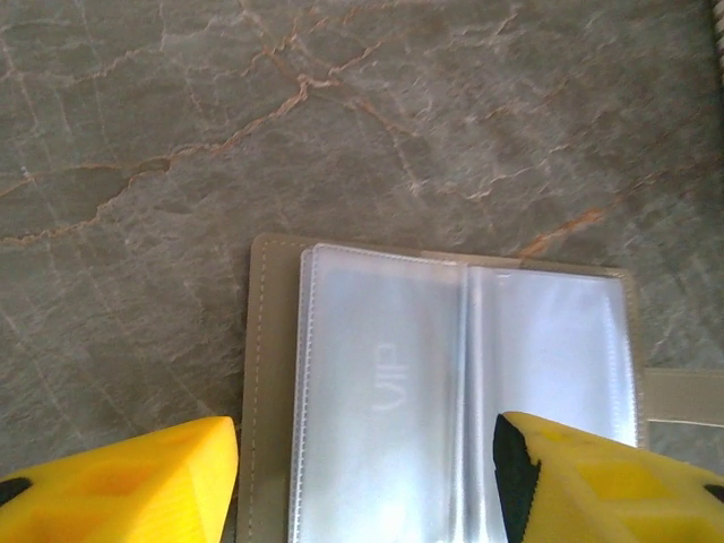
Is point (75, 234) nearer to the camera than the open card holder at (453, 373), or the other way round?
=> point (75, 234)
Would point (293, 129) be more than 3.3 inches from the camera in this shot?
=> yes
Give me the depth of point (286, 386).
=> 5.4 inches
